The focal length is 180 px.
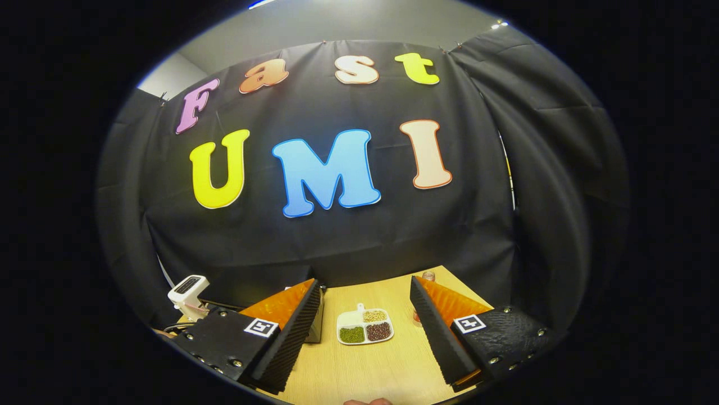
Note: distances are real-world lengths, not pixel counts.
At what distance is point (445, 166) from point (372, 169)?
0.287 meters

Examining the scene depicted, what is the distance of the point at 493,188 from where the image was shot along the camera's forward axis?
618 millimetres

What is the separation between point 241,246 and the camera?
57.7 cm

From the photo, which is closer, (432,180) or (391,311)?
(391,311)

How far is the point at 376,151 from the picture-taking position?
588 mm

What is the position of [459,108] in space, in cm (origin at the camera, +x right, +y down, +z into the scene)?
(43.6, -49.1, 59.8)

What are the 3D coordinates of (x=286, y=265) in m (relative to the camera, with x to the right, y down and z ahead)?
(-0.279, 0.252, 0.607)

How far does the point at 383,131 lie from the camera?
58.3 centimetres

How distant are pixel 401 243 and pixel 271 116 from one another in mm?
724

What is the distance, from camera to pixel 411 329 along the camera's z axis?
374mm

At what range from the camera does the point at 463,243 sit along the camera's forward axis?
67.5cm

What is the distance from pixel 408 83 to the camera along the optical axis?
1.885 feet

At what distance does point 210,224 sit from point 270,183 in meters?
0.344

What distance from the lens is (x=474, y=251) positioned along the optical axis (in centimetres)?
65.2

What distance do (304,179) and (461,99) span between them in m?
0.791

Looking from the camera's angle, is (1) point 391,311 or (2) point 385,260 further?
(2) point 385,260

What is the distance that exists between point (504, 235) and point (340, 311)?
77.7cm

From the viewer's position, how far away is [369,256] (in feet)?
2.098

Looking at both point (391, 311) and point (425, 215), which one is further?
point (425, 215)

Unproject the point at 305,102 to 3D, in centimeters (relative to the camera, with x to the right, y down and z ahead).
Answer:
(-20.3, -43.3, 53.6)

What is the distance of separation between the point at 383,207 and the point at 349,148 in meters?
0.256
